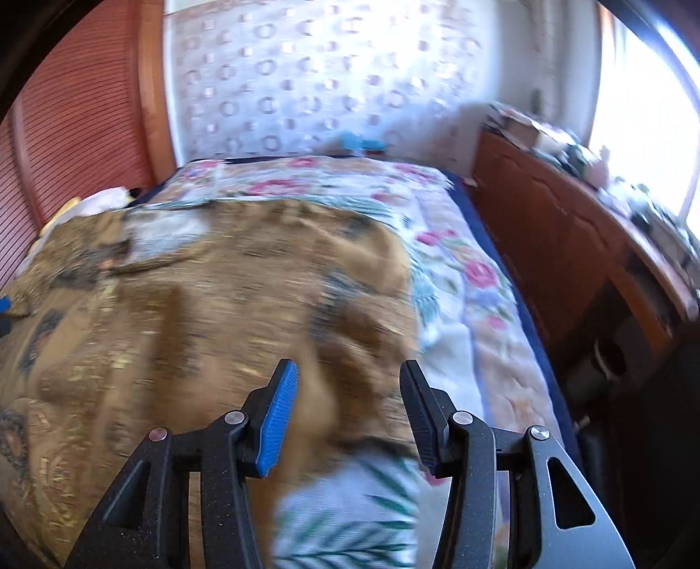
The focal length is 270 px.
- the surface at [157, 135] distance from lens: 140.2 cm
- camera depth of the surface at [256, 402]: 8.3 cm
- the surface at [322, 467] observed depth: 12.1 cm
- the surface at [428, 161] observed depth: 180.3 cm
